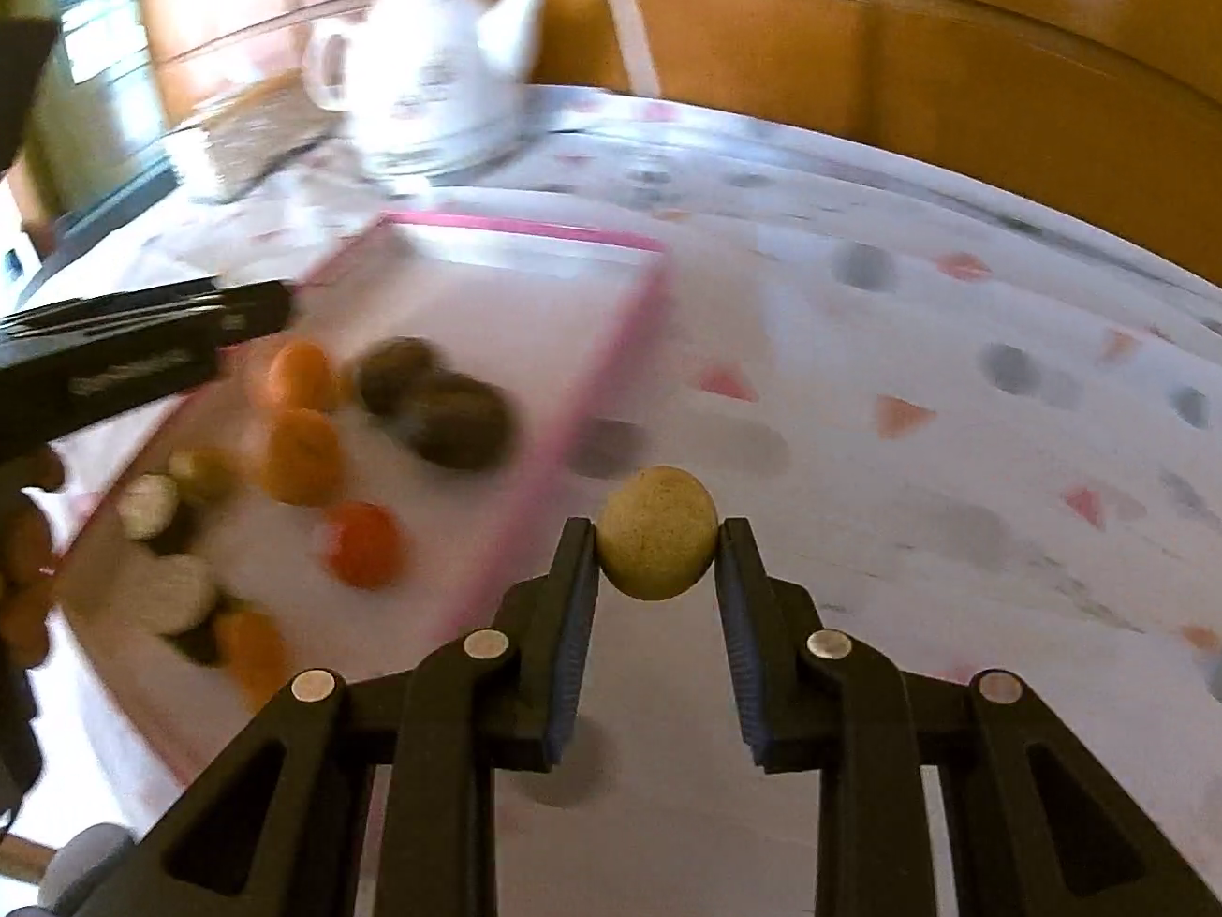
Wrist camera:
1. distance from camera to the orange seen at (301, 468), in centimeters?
Somewhere near 18.3 cm.
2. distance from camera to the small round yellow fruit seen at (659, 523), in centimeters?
Somewhere near 11.1 cm.
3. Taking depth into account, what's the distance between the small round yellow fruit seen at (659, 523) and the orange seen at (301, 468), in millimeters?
About 151 mm apart.
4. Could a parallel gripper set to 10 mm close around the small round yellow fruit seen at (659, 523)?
No
